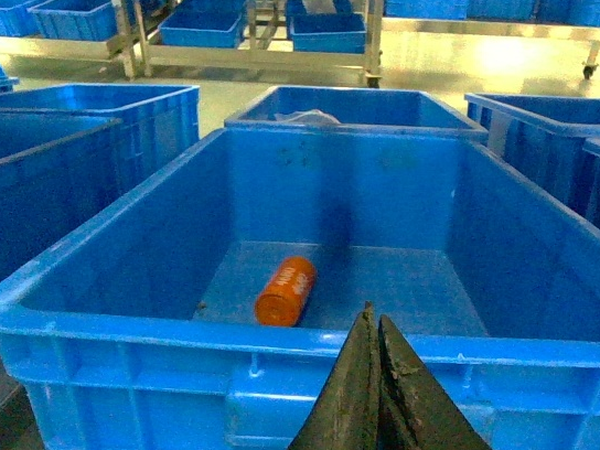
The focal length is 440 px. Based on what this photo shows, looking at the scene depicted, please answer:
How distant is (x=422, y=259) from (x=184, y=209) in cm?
32.0

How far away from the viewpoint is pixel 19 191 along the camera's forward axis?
42.0 centimetres

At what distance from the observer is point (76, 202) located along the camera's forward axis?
0.521 metres

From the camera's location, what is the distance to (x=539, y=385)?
0.172 meters

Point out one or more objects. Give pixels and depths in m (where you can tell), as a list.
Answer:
- orange cap (287,291): 0.433 m
- blue bin (291,344)

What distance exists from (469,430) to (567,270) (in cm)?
27.9

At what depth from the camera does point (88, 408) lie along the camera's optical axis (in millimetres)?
195

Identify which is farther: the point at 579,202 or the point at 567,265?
the point at 579,202

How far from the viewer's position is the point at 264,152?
0.564 metres

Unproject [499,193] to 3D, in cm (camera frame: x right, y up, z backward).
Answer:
(19.5, 3.1, -42.4)

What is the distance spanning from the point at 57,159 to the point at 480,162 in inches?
17.93

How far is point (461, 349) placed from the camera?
166 mm

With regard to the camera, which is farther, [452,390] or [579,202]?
[579,202]

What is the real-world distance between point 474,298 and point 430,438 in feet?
1.480

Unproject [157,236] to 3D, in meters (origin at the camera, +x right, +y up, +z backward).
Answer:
(-0.110, -0.009, -0.346)

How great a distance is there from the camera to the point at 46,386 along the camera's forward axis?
0.640 ft

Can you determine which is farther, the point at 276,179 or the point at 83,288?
the point at 276,179

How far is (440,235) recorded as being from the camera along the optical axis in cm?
58.6
